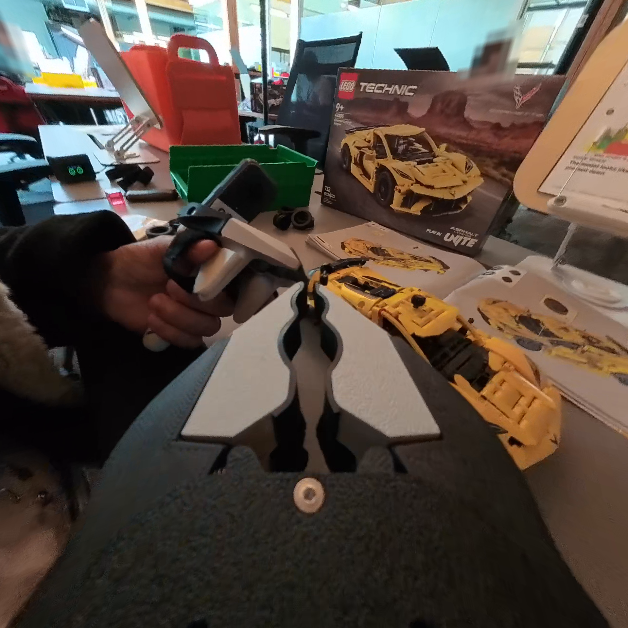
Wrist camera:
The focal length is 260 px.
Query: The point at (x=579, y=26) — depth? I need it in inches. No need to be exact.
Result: 38
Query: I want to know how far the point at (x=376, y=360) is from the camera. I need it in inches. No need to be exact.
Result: 3
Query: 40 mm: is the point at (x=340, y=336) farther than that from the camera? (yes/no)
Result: Yes.
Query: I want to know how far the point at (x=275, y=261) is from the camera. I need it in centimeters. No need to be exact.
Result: 16
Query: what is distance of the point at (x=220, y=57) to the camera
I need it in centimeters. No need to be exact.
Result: 402
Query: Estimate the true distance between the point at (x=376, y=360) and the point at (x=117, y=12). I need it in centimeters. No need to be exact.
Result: 640
